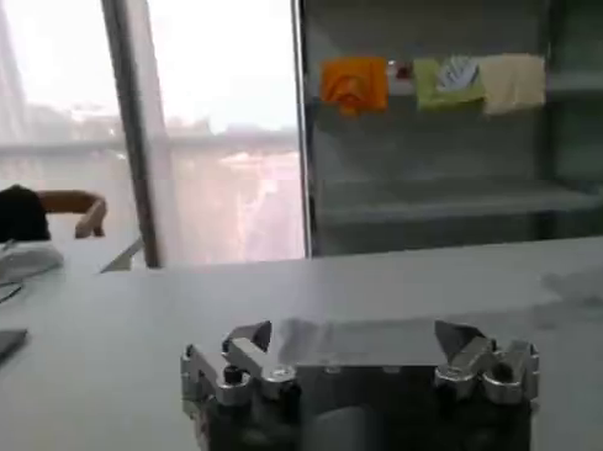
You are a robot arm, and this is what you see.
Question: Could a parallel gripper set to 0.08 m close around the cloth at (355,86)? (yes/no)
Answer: No.

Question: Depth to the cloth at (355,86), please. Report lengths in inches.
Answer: 43.1 in.

